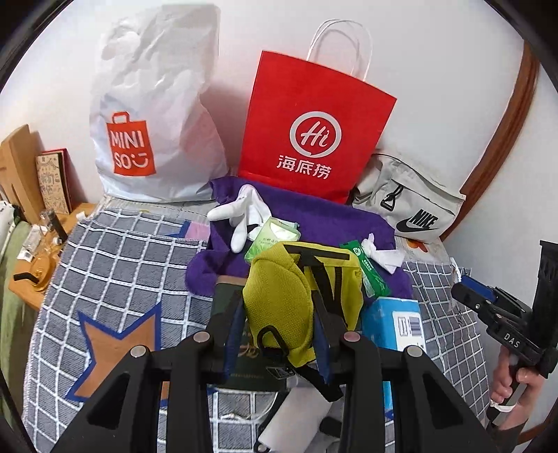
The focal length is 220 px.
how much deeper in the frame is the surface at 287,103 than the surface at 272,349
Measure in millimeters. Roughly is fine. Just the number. 168
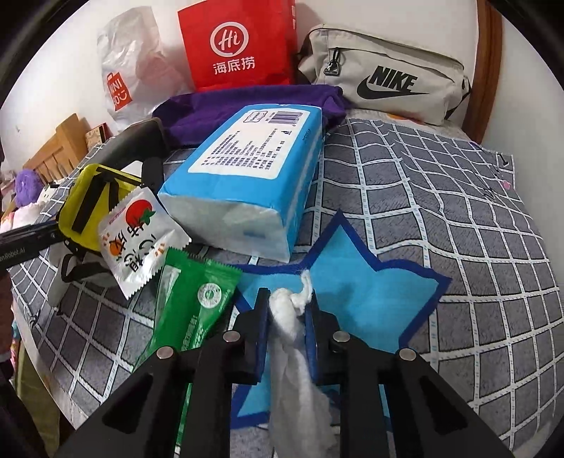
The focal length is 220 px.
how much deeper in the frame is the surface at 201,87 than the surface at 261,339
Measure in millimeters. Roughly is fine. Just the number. 306
